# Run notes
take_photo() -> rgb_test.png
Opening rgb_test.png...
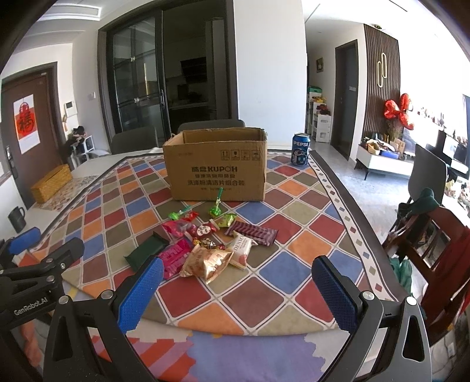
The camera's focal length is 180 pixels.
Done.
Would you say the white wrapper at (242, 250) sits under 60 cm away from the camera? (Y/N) Y
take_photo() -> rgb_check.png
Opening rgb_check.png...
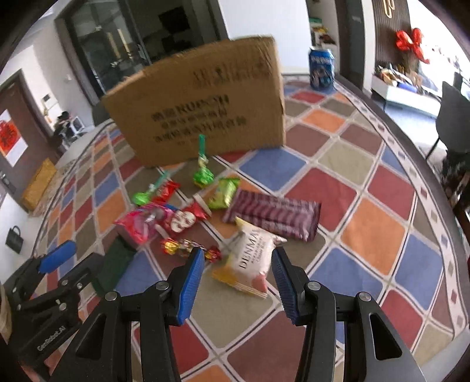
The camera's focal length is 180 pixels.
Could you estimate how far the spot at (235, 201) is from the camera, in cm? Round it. Its depth is about 20 cm.
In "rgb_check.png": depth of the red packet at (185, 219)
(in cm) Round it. Roughly 18 cm from the viewpoint.
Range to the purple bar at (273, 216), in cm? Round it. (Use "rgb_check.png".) About 17 cm from the camera.
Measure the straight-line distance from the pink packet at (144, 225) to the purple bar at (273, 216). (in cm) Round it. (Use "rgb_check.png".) Roughly 13 cm.
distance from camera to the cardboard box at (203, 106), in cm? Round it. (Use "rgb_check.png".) Roughly 19 cm from the viewpoint.
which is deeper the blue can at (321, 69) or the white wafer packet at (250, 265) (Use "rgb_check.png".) The blue can is the more distant one.
